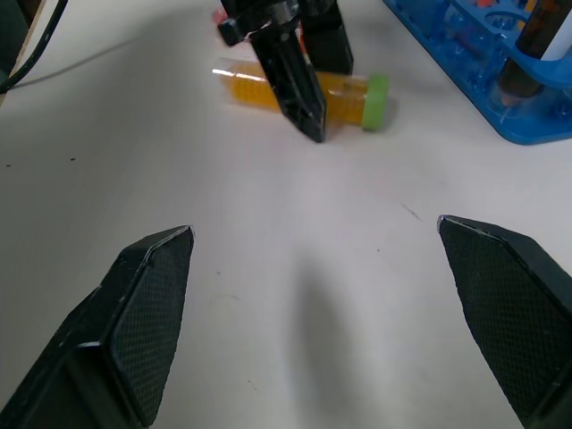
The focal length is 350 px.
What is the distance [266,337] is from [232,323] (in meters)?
0.01

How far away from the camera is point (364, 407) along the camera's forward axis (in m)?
0.13

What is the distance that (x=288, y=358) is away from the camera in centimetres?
13.9

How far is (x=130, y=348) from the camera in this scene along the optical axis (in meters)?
0.06

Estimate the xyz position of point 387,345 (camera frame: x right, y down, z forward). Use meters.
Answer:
(0.042, 0.052, 0.138)

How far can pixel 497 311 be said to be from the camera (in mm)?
76

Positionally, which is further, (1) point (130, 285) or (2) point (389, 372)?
(2) point (389, 372)

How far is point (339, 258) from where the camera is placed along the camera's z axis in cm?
16.3

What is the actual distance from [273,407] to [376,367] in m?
0.04

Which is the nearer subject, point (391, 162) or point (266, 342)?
point (266, 342)

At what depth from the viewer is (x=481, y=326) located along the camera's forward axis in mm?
82

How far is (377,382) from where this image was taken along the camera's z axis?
132 millimetres

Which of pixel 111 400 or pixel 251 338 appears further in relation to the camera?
pixel 251 338

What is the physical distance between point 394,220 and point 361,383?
0.08m

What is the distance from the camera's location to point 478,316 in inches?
3.27

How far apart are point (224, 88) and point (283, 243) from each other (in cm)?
12.9

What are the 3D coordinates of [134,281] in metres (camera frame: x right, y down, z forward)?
(-0.027, 0.012, 0.064)
